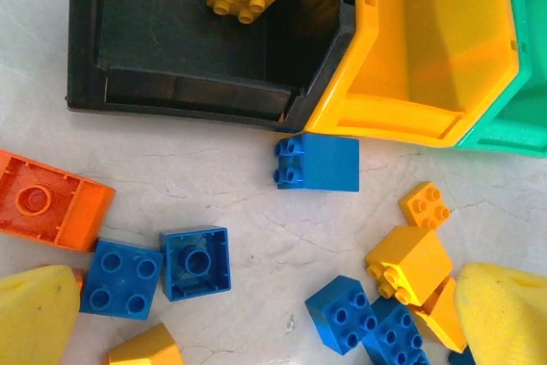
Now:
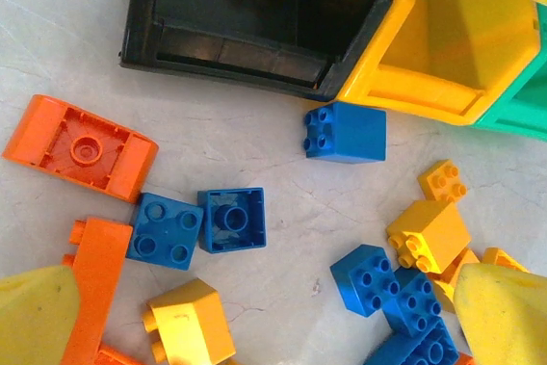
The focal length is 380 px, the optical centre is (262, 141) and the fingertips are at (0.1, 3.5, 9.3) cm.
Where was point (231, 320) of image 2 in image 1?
out of view
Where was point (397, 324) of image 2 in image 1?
[377, 358]
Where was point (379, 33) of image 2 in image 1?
[344, 63]
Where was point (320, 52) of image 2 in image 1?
[283, 84]
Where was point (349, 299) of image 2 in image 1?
[325, 336]
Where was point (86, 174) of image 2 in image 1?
[33, 226]
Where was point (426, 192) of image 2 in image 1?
[407, 216]
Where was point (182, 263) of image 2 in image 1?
[139, 314]
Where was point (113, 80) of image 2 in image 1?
[67, 121]
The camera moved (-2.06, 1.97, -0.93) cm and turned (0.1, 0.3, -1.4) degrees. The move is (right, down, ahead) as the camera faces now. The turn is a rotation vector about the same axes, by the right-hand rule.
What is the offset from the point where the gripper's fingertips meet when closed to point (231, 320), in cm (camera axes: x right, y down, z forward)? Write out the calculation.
In image 1: out of view, so can't triangulate
Depth ~ 21.1 cm
Right of the camera = (x - centre x) * depth / focal length = (231 - 262) * 21.1 / 380 = -1.7 cm
Down from the camera = (y - centre y) * depth / focal length = (320 - 141) * 21.1 / 380 = 9.9 cm
Offset = (right, down, depth) - fingertips = (-1.7, 9.9, 21.1) - (0.1, 3.5, 9.3) = (-1.8, 6.4, 11.8) cm
Between the fingers? no
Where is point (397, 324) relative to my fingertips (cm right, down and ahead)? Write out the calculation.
In image 1: (377, 358)
Lens distortion: small
Corrected for the turn = (377, 358) rotated by (-0.1, -0.3, 1.4) degrees = (370, 361)
Shift in y = 361 - 324 = 37 px
Pixels from centre = 361 - 141 = 220 px
Depth = (focal length * move down - pixels from centre * move ahead) / shift = (380 * 1.97 - 220 * (-0.93)) / 37 = (748.6 - (-204.6)) / 37 = 953.2 / 37 = 25.8 cm
Right of the camera ~ 9.3 cm
Down from the camera ~ 12.5 cm
Offset = (right, down, depth) - fingertips = (9.3, 12.5, 25.8) - (0.1, 3.5, 9.3) = (9.2, 9.0, 16.5) cm
Between the fingers? no
